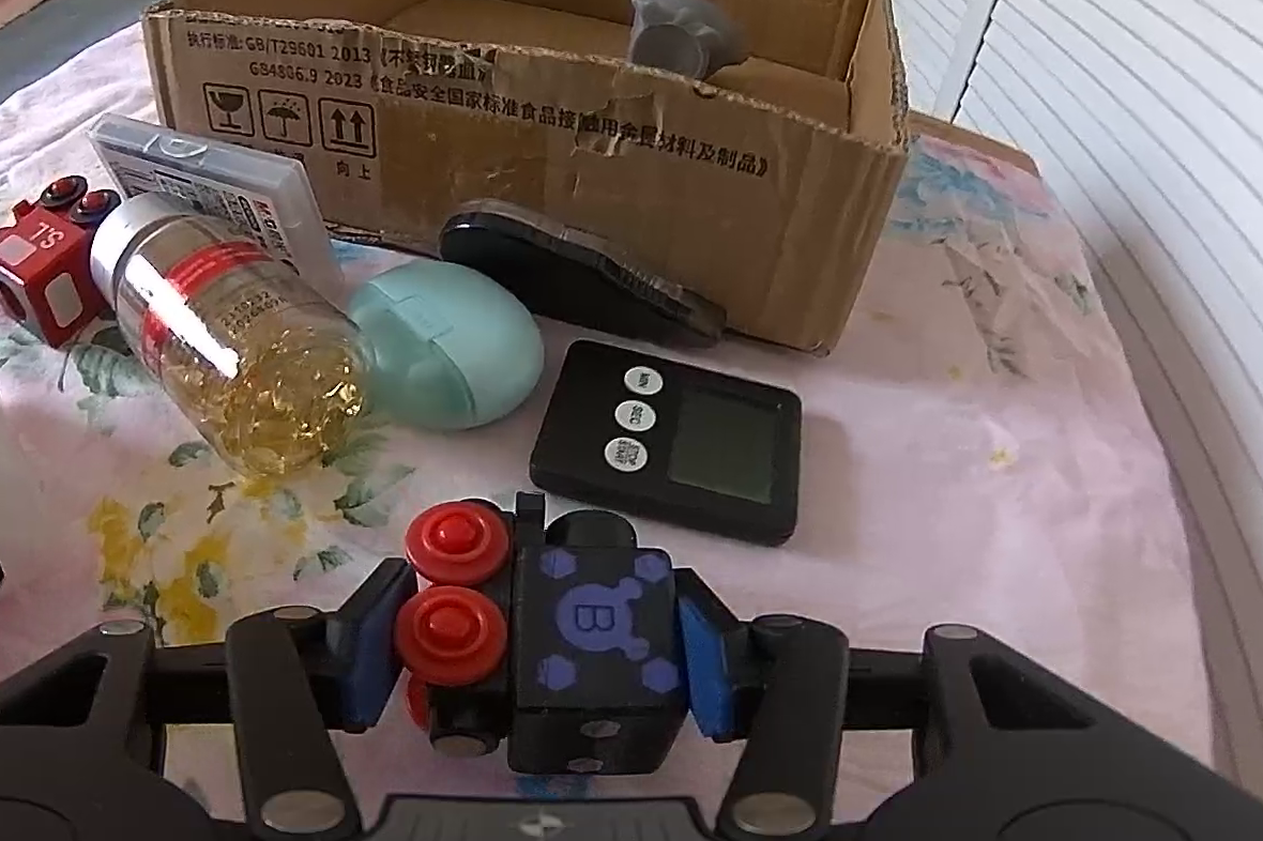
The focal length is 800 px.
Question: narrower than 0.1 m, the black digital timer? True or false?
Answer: True.

